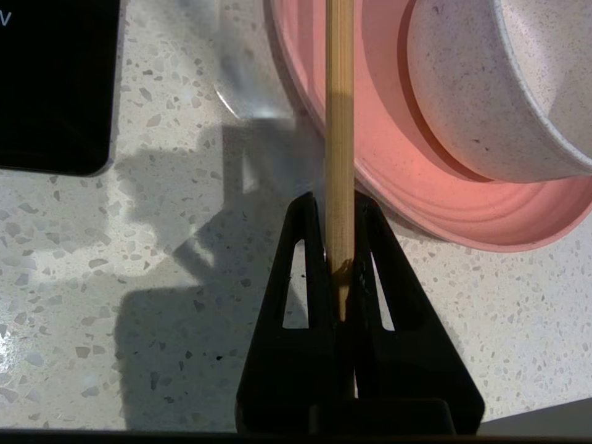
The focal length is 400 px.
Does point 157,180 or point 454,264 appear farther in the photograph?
point 454,264

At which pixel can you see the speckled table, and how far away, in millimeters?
(52, 258), 123 millimeters

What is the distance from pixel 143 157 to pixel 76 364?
0.230 feet

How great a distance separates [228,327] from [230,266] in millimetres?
22

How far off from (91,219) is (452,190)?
154 mm

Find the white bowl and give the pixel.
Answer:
[540,87]

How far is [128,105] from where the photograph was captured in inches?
5.41

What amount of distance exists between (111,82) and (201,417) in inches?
4.59

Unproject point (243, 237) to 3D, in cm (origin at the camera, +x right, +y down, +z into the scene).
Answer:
(-2.0, 0.6, 14.9)

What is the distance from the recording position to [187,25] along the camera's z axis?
0.150 meters

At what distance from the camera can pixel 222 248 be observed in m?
0.145

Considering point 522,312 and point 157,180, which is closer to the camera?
point 157,180

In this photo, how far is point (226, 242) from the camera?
146 mm

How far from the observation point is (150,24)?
5.68 inches

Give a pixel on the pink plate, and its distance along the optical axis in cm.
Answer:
[453,209], 18.7 cm

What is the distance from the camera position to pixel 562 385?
212mm

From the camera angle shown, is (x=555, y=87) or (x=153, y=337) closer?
(x=153, y=337)

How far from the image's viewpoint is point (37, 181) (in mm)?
123

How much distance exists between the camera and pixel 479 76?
0.143 m

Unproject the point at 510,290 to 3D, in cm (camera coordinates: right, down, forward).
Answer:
(10.9, 3.5, 20.4)
